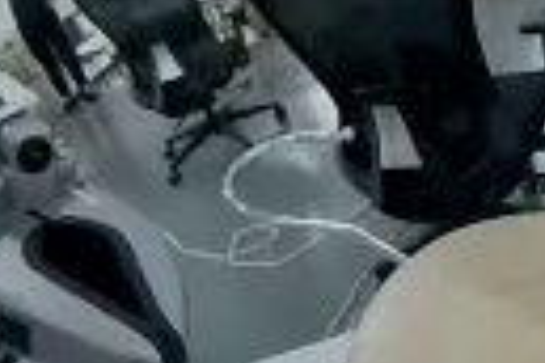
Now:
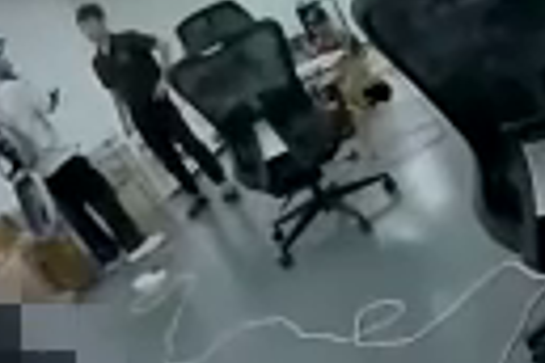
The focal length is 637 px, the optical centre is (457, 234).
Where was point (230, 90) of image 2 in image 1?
[132, 11]
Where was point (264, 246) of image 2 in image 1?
[154, 163]
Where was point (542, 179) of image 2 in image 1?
[387, 137]
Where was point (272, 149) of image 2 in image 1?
[168, 72]
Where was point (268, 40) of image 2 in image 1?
out of view
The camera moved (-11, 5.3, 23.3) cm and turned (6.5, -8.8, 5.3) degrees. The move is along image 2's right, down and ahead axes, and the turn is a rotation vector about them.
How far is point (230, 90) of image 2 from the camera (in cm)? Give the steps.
In image 1: (132, 11)
Lens distortion: too large to triangulate
Estimated depth ≈ 241.1 cm
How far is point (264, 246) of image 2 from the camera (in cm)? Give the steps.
In image 1: (154, 163)
Lens distortion: too large to triangulate
Estimated depth ≈ 309.5 cm
